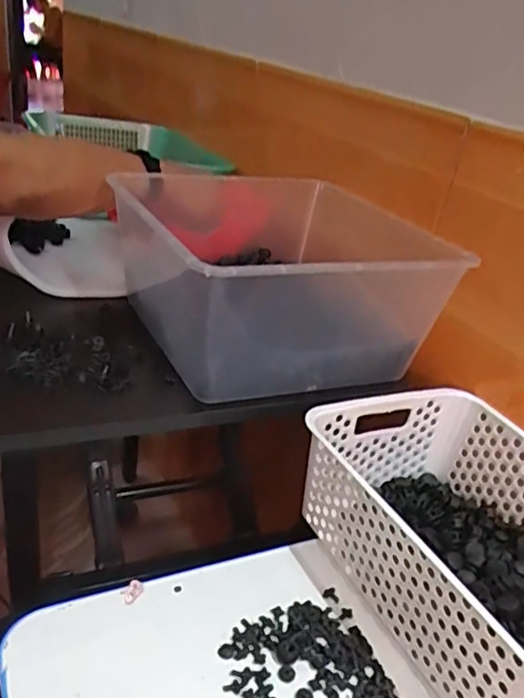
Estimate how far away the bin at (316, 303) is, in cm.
69.8
